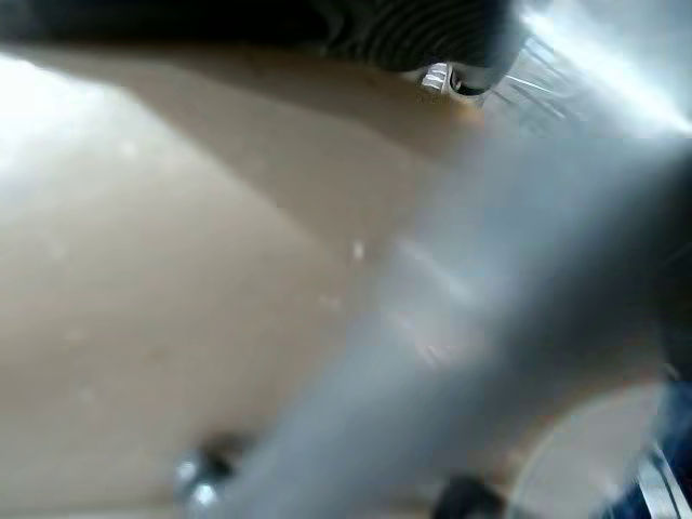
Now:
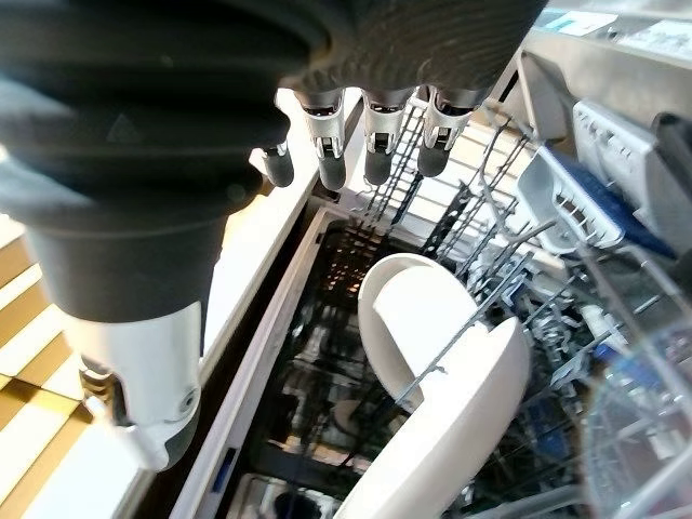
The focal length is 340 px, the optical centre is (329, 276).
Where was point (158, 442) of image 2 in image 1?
moved
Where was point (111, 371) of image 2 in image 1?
moved
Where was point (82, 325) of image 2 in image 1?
moved
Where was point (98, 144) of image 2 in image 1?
moved
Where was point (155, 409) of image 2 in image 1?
moved
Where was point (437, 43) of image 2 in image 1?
on the gripper
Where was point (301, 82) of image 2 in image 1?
moved
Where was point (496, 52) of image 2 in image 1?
on the gripper
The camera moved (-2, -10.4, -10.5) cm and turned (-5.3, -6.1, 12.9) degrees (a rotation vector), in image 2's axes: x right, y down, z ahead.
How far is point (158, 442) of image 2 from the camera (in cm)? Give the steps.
In image 1: it moved, so can't triangulate
Estimated depth ≈ 9.4 cm
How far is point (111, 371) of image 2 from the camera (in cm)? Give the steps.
In image 1: it moved, so can't triangulate
Estimated depth ≈ 7.1 cm
